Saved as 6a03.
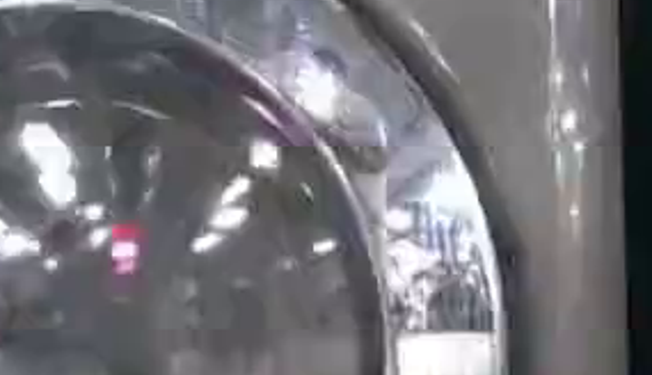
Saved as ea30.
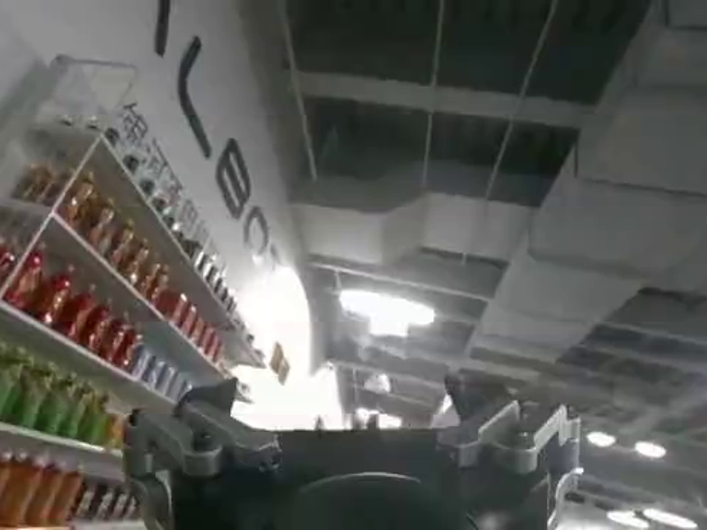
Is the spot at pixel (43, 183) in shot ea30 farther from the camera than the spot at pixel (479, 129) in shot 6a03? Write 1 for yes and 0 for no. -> 1
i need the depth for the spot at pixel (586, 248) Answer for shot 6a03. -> 480 mm
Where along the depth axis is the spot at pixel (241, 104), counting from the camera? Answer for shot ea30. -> 3318 mm
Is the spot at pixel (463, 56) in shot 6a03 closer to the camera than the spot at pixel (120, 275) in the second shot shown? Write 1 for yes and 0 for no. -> 1
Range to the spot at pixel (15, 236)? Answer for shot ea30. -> 1458 mm
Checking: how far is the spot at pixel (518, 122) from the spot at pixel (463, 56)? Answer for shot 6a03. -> 52 mm
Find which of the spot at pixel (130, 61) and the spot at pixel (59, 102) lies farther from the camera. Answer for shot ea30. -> The spot at pixel (130, 61)
